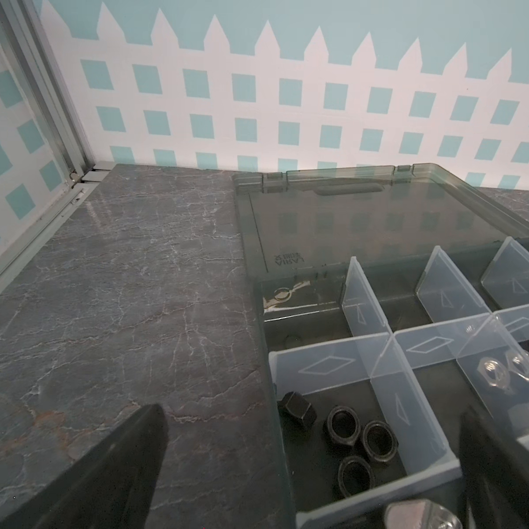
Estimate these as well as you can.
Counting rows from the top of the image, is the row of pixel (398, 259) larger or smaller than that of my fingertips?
smaller
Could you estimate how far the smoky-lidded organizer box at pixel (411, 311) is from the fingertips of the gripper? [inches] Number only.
7.4
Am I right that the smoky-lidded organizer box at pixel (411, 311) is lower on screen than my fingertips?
no
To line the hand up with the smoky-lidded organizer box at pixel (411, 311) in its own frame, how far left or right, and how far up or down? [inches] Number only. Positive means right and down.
(3.6, 2.7)
